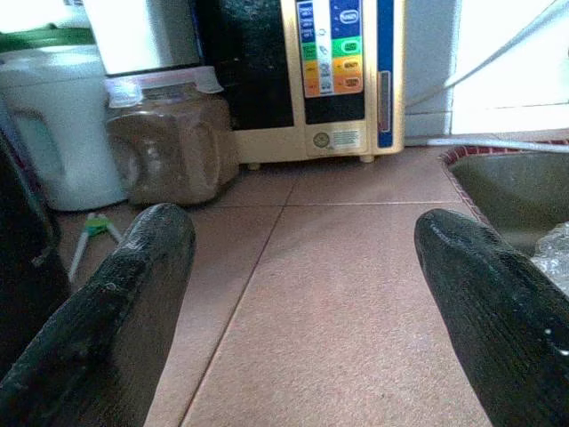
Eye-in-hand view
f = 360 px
Work out whether the spot at (x=263, y=269) or the spot at (x=176, y=308) is the more distant one.
a. the spot at (x=176, y=308) b. the spot at (x=263, y=269)
b

Pick the nearer of the spot at (x=216, y=117) and the spot at (x=211, y=294).
a. the spot at (x=216, y=117) b. the spot at (x=211, y=294)
b

Can you tell me which is farther away, the spot at (x=348, y=297) or the spot at (x=60, y=121)?
a. the spot at (x=348, y=297) b. the spot at (x=60, y=121)
b

Estimate depth: the spot at (x=395, y=84).
a. 20.1 cm b. 9.9 cm c. 40.8 cm
c

Kindly provide the distance between the spot at (x=211, y=294) and the spot at (x=176, y=308).
a. 9.1 cm b. 4.6 cm c. 35.9 cm d. 18.1 cm
d

Distance between the spot at (x=395, y=84) and the spot at (x=60, y=121) please
a. 37.2 cm b. 79.4 cm
a

